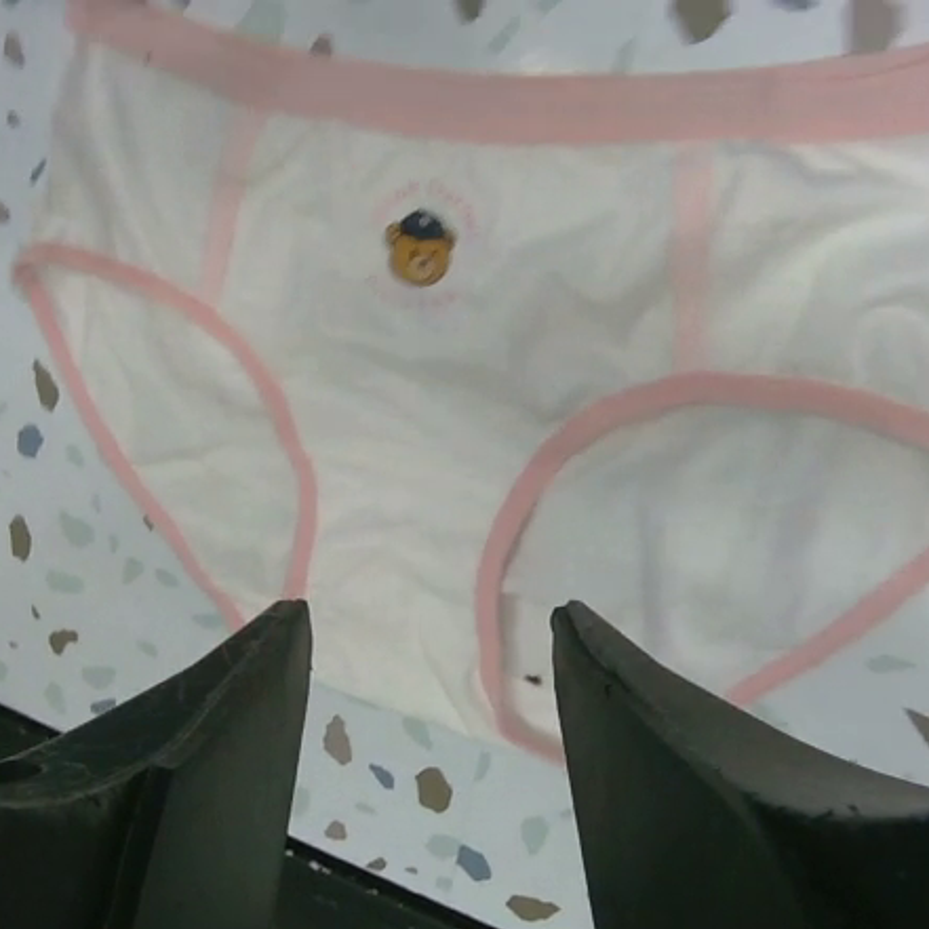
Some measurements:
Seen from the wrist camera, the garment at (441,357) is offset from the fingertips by 3 millimeters to the right.
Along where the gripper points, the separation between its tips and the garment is 119 millimeters.
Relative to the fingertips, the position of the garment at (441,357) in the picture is higher.
